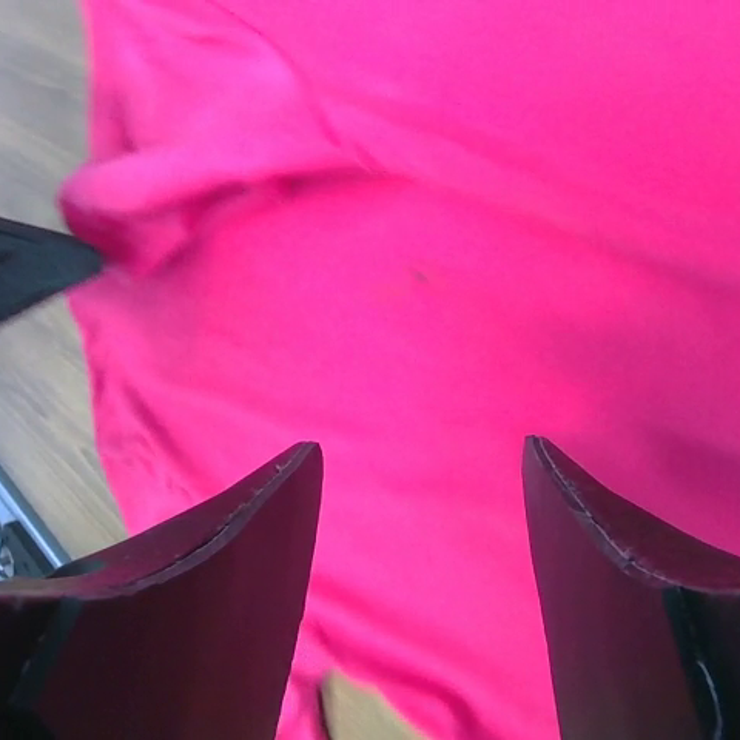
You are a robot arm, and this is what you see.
Operator: How far forward of the tool tip is the pink t-shirt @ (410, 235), along the tool axis? (in cm) Reply in plain English.
Robot: The pink t-shirt is 9.9 cm ahead.
Operator: What's the left-right separation from the fingertips to the pink t-shirt? (in cm) Reply in plain English.
Robot: Roughly 0.6 cm left.
